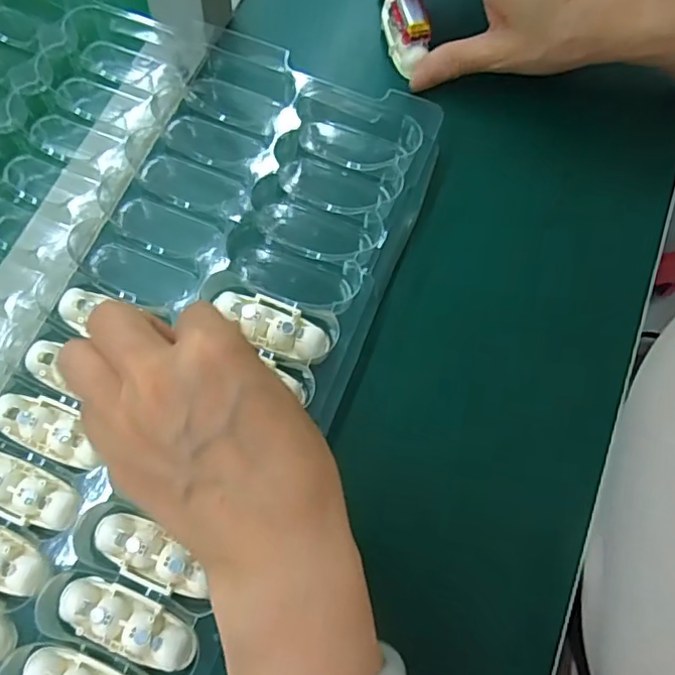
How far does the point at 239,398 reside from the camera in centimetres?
18.4

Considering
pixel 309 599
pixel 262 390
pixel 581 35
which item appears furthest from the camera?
pixel 581 35

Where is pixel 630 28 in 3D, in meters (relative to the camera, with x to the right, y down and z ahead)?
(0.154, -0.164, 0.323)

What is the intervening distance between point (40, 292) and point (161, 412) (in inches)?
6.58

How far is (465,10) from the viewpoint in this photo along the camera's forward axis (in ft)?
1.132

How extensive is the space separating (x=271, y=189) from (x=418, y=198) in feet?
0.280

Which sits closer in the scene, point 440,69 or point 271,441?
point 271,441

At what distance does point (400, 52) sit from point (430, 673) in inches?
13.67

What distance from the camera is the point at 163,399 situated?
0.181 metres

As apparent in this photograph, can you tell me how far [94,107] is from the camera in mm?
359

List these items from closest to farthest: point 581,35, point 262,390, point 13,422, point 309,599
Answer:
point 309,599, point 262,390, point 13,422, point 581,35

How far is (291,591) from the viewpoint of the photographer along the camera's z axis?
0.555ft

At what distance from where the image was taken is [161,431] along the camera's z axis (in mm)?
179

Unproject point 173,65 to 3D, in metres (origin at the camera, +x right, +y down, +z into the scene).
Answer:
(-0.104, -0.171, 0.354)

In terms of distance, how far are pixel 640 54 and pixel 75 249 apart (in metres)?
0.326

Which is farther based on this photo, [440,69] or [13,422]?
[440,69]

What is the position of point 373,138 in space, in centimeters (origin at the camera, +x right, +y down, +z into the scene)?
(2.0, -11.9, 34.8)

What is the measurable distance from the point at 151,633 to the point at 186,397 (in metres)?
0.128

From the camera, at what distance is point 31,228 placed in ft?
1.020

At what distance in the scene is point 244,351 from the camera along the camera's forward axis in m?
0.193

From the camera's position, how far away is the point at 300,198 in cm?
33.1

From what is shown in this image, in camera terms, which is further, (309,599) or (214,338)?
(214,338)

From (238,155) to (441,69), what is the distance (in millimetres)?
134
